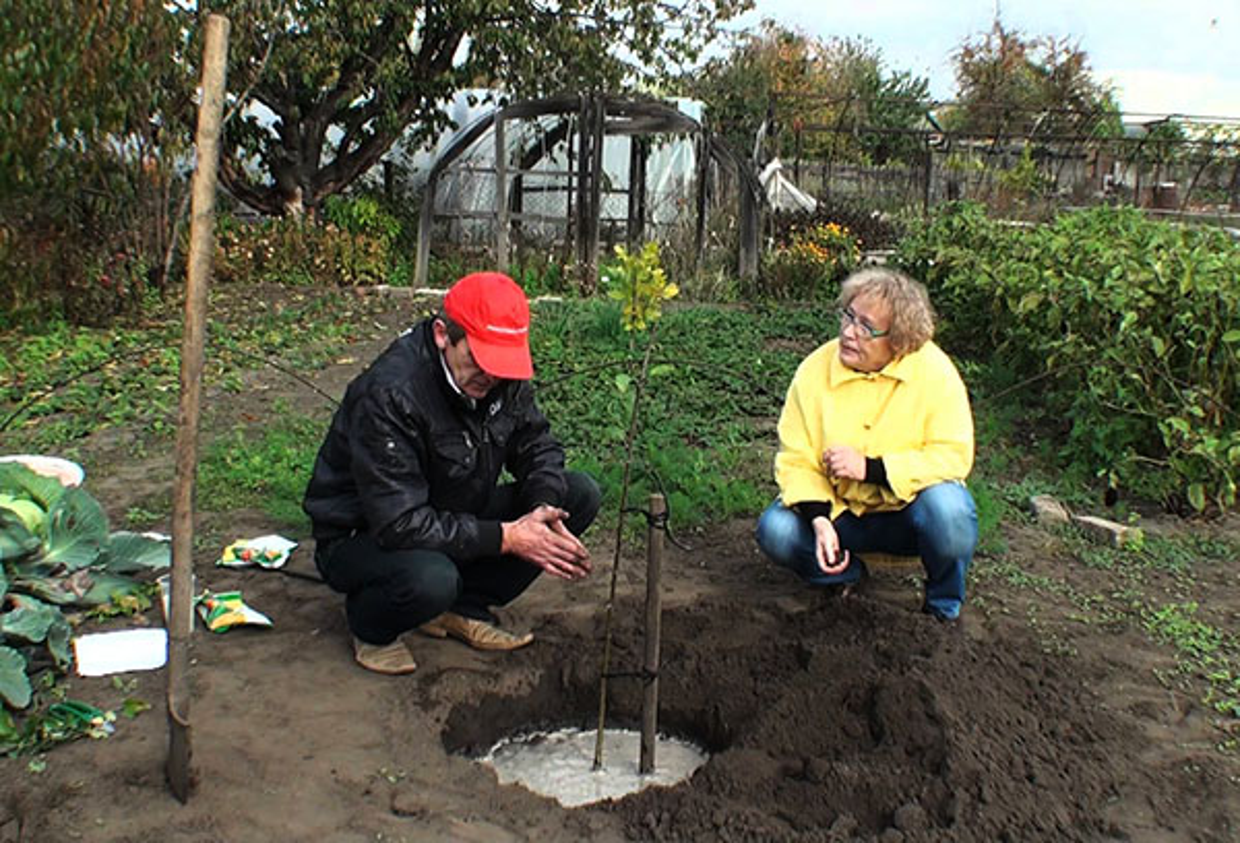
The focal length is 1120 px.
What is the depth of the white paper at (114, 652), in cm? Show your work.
Endpoints: (73, 657), (167, 647)
Real size ≈ 28.9 cm
Apparent size = √((167 - 73)² + (657 - 647)²) = 95 px
Depth = focal length · real size / apparent size = 1120 · 28.9 / 95 = 340.7 cm
